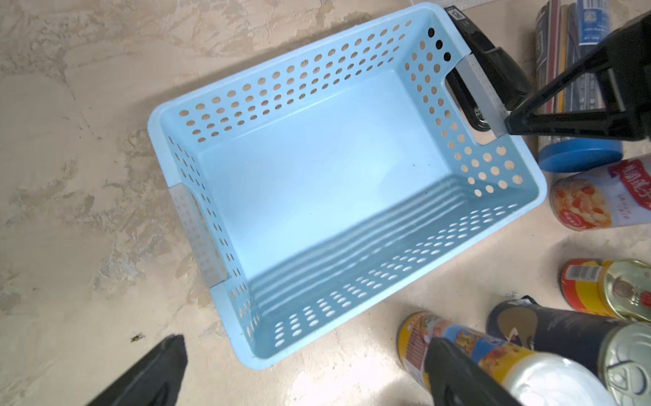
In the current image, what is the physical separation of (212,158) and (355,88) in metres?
0.190

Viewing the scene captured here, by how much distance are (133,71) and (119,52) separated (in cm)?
2.9

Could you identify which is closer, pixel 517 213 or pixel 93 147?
pixel 517 213

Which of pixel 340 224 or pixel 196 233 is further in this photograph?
pixel 340 224

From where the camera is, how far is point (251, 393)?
245 millimetres

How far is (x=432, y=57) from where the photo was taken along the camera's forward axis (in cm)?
28.5

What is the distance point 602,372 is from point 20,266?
49.8cm

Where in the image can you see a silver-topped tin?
(644,375)

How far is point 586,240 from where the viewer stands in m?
0.333

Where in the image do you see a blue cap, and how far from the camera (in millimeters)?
(577, 152), 294 millimeters

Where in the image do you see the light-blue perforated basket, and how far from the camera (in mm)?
(310,173), 293 mm

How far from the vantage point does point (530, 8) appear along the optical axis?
1.284 feet

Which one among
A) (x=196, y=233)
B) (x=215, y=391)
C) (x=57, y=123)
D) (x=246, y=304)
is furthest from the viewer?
(x=57, y=123)

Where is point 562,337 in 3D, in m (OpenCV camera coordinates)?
(0.194, 0.104, 0.221)

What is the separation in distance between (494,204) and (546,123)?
3.18 inches

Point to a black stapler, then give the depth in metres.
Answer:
(503, 68), 0.297 metres

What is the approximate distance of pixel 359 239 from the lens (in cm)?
28.8

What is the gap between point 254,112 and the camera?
0.266 meters

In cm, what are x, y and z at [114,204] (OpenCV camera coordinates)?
(-22.1, 0.2, 25.7)

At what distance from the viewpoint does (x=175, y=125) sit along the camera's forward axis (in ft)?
0.726

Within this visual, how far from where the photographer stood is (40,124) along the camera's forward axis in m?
0.259
